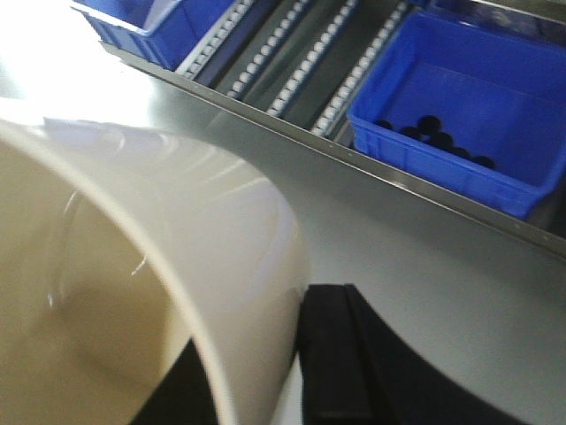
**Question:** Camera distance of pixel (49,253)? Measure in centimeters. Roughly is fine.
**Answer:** 17 cm

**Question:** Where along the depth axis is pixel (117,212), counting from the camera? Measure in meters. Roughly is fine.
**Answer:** 0.07 m

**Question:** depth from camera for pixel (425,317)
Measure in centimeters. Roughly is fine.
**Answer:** 106 cm

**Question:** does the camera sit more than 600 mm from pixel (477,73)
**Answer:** yes

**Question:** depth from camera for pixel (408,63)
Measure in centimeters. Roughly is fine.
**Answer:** 118 cm

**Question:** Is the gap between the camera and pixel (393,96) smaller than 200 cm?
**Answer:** yes

